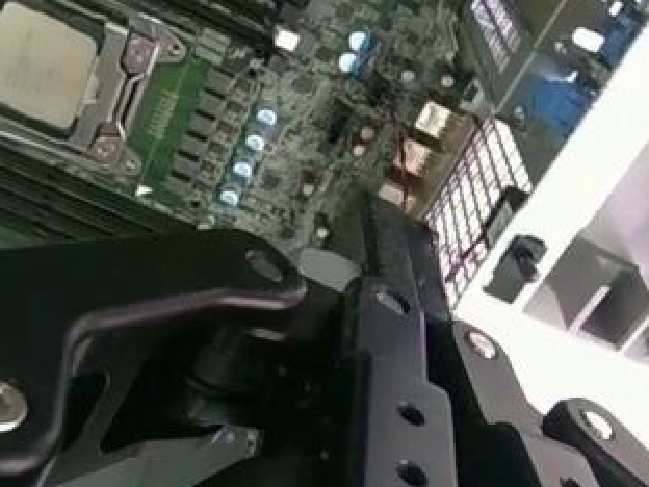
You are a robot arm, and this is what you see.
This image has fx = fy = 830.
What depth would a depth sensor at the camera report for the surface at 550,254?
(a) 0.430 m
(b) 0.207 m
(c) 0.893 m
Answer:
(b)
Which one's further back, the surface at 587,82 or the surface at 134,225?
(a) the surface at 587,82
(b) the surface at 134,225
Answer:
(b)
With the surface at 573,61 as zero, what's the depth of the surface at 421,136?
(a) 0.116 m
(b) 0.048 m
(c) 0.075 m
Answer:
(a)
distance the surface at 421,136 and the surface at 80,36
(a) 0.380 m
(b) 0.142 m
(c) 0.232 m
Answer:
(b)
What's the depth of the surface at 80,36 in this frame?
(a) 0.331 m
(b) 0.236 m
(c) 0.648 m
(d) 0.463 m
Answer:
(a)
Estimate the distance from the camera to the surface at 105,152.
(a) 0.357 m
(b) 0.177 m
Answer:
(a)
